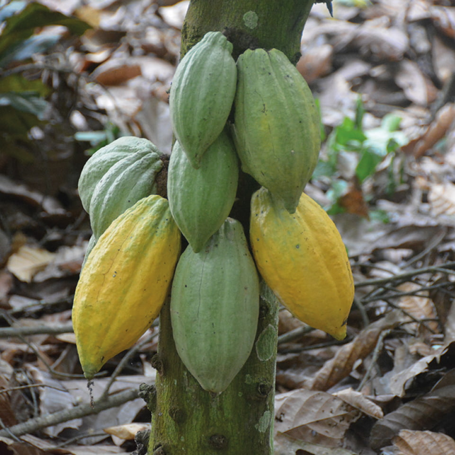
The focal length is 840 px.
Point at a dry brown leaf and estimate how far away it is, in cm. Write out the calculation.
Pixel: (352, 353)
Endpoints: (313, 389), (398, 311)
Size in the image = √((398 - 313)² + (389 - 311)²) = 115 px
Real size ≈ 14.7 cm
Depth = focal length · real size / size in the image = 840 · 14.7 / 115 = 107.4 cm
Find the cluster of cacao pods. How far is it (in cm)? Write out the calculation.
Pixel: (200, 211)
Endpoints: (93, 376), (277, 51)
Size in the image = √((277 - 93)² + (376 - 51)²) = 373 px
Real size ≈ 31.8 cm
Depth = focal length · real size / size in the image = 840 · 31.8 / 373 = 71.6 cm
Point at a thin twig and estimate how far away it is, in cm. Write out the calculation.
Pixel: (124, 363)
Endpoints: (99, 399), (154, 333)
Size in the image = √((154 - 99)² + (399 - 333)²) = 86 px
Real size ≈ 10.1 cm
Depth = focal length · real size / size in the image = 840 · 10.1 / 86 = 98.7 cm
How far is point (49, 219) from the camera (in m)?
1.561
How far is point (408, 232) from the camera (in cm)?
136.2
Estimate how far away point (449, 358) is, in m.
0.967
